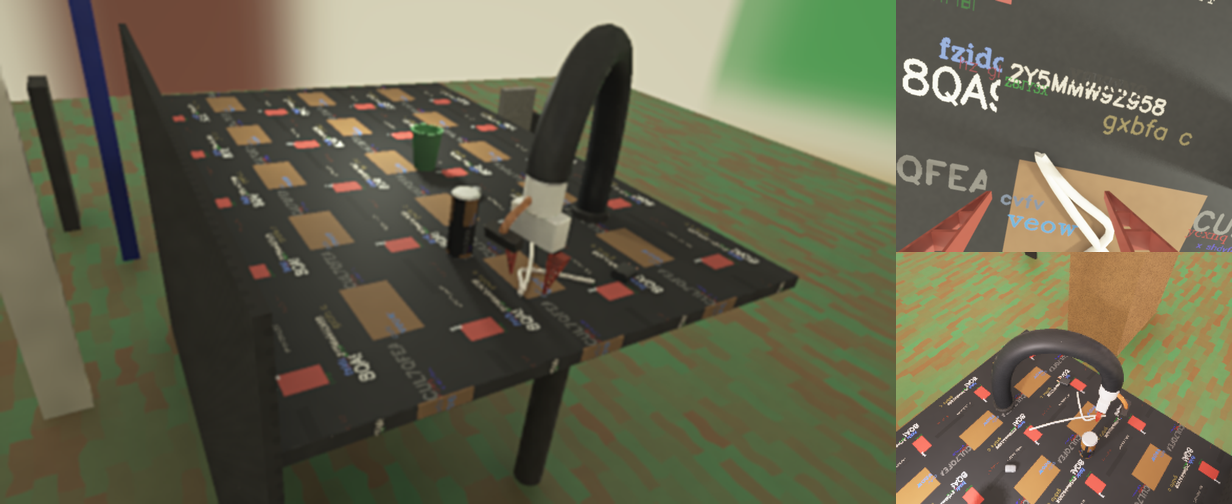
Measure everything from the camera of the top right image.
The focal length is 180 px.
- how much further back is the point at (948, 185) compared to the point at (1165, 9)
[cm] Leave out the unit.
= 2.6
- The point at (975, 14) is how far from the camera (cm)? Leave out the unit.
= 10.4
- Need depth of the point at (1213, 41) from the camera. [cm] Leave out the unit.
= 11.2
